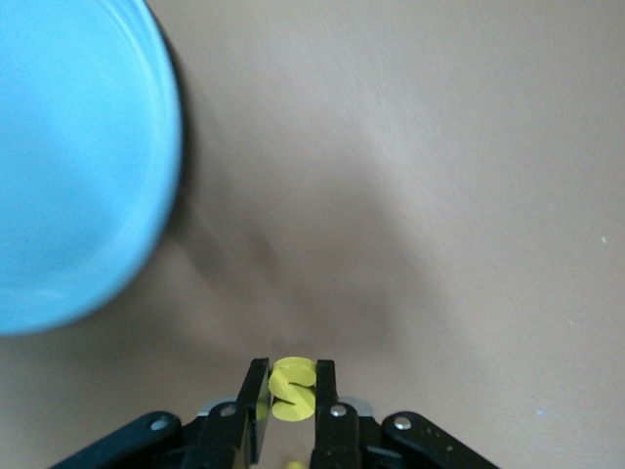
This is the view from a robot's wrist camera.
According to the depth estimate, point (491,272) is 7.5 inches from the camera.
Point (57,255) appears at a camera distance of 7.4 inches.
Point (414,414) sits 4.4 inches from the camera.
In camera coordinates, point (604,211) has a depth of 7.1 inches.
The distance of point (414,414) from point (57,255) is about 7.1 inches.
